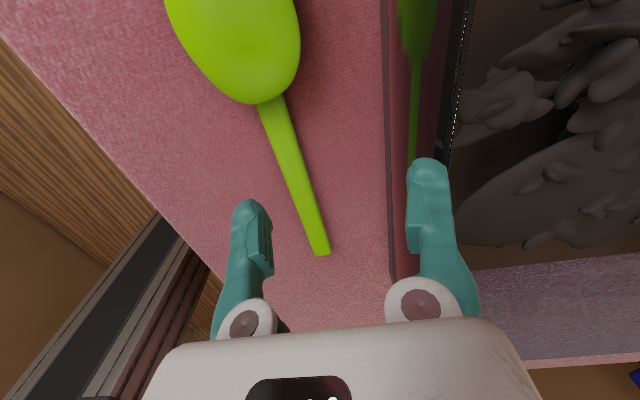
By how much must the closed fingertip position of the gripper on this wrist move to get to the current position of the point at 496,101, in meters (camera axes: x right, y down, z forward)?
(0.103, -0.060, 0.024)

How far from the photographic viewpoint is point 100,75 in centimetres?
19.8

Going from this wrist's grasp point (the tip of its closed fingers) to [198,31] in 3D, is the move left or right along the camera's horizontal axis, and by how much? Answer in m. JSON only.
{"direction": "left", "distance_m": 0.085}

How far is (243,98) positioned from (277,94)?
0.027m

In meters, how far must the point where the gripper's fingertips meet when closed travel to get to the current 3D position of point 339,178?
0.144

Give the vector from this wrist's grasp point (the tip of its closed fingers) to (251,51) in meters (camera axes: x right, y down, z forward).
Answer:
(-0.053, -0.097, 0.035)

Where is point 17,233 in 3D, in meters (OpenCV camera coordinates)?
(-1.603, 0.178, 1.249)

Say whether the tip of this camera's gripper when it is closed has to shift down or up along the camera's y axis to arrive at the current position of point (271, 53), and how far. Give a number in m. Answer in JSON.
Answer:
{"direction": "up", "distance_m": 0.097}

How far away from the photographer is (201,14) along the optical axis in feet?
0.476

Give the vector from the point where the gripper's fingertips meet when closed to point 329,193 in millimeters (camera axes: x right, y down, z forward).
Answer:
(4, -6, 155)

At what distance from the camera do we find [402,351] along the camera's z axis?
0.132ft

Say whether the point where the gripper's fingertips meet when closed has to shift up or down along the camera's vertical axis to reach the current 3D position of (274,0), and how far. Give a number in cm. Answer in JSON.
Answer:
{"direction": "up", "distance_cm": 11.8}

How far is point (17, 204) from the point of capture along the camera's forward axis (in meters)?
1.269

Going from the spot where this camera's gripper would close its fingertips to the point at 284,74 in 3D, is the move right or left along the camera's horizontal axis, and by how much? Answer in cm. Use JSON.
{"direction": "left", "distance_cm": 3.2}

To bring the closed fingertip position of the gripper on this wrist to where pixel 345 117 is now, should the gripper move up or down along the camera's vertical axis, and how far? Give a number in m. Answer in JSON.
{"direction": "up", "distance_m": 0.075}

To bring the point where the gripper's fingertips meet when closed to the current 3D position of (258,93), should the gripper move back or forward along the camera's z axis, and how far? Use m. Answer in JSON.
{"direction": "forward", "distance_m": 0.056}

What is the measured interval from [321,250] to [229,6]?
10.60 inches

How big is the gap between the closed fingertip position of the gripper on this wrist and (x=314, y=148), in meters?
0.129

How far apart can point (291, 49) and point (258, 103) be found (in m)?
0.049

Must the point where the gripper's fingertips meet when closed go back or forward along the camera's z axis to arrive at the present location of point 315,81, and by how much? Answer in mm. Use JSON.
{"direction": "forward", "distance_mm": 79}
